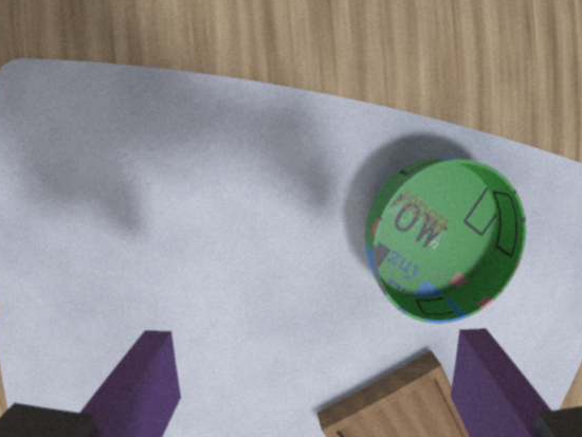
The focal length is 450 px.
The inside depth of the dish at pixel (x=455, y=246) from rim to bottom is 1.9 cm.
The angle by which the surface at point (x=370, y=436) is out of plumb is 90 degrees.
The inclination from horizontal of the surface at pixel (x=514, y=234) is 88 degrees.
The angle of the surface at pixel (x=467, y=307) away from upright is 2 degrees.
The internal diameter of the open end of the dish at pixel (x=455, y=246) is 6.5 cm.
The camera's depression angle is 74 degrees.
